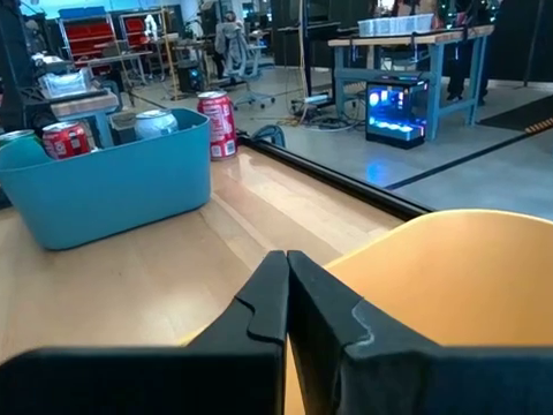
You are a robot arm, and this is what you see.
The distance from the camera to the point at x=543, y=273 comes out to 0.21 meters.
The z-distance from the camera to the point at x=10, y=241 is 0.50 meters.
The point at x=543, y=273 lies at a distance from the point at x=146, y=164 of about 0.41 meters.
The camera's distance to the point at x=176, y=37 is greater than its distance to the point at x=376, y=173 by 2.05 meters.
Of the point at x=421, y=165 and the point at x=146, y=164, the one nearer the lens is the point at x=146, y=164.
